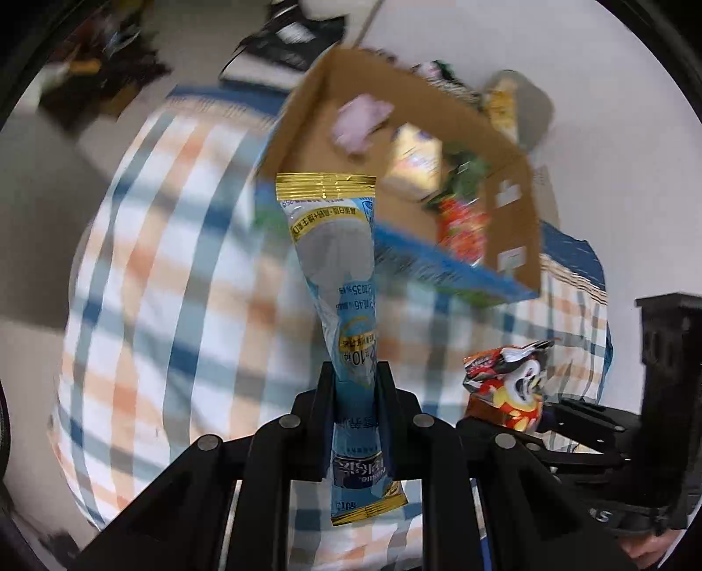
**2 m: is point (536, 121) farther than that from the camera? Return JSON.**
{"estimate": false}

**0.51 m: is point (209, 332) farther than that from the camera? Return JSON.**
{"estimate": false}

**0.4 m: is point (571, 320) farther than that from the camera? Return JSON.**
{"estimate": true}

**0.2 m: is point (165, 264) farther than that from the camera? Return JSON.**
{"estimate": true}

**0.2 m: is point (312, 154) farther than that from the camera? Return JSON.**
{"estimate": true}

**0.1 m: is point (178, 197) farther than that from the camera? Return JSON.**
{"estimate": true}

